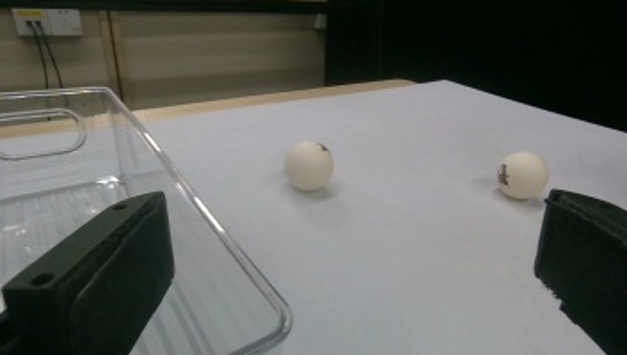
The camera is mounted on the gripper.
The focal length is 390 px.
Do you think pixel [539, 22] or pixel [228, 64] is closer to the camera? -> Pixel [539, 22] is closer.
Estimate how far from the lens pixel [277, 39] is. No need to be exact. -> 173 centimeters or so.
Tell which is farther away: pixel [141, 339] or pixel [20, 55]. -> Pixel [20, 55] is further away.
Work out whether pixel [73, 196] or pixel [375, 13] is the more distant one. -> Pixel [375, 13] lies farther out.
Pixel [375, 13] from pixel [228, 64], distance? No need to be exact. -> Best guess: 65 centimeters.
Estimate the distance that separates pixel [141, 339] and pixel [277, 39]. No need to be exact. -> Around 170 centimeters.
